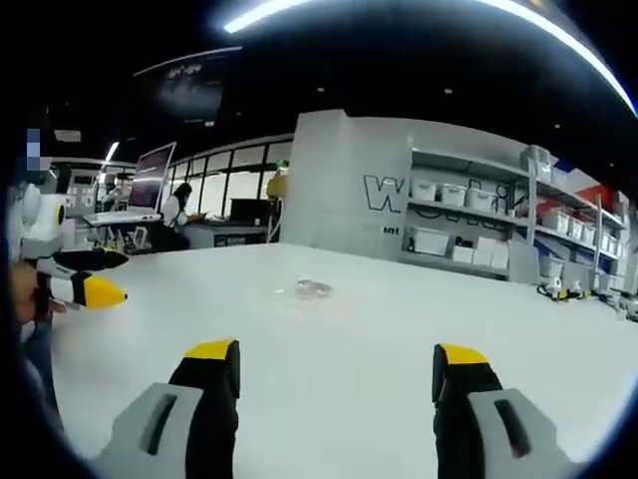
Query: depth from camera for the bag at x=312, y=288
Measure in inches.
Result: 19.1
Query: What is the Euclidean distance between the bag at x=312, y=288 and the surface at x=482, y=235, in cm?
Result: 283.1
